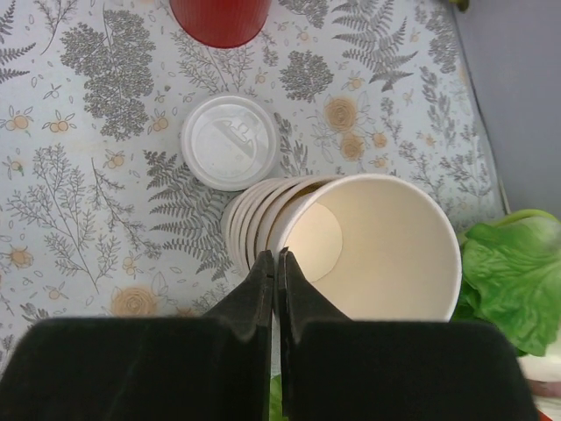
Prompt: which one is more distant point (546, 59) or point (444, 39)
Response: point (444, 39)

Prompt: Point (136, 196): less than 24 centimetres from camera?
Response: no

Prompt: Depth estimate for point (147, 63), please. In centimetres, please.
Response: 35.6

Prompt: Distance of point (202, 234) from the lens (centimetres)?
Response: 37.5

Prompt: How far does point (299, 160) lie from the point of view of this shot (centimetres)?
Response: 39.6

Prompt: Tell me the distance from the camera to point (69, 151). In centimetres, please.
Response: 34.3

Prompt: Now find how far point (69, 151) is from point (147, 63). In centimetres, please.
Response: 12.0

